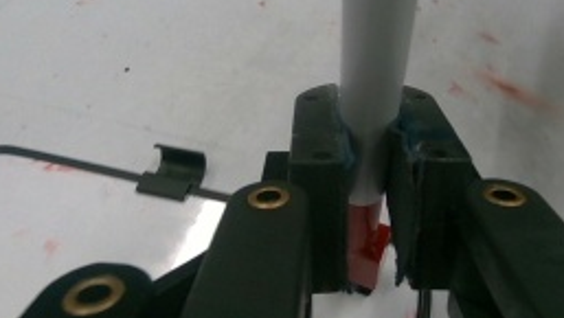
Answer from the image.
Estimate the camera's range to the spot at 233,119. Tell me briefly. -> Roughly 0.180 metres.
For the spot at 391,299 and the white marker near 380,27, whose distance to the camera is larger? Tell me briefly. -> The spot at 391,299, I'd say.
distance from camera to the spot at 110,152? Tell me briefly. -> It's 0.174 metres away.
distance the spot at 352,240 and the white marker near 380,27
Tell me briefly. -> They're about 0.048 metres apart.
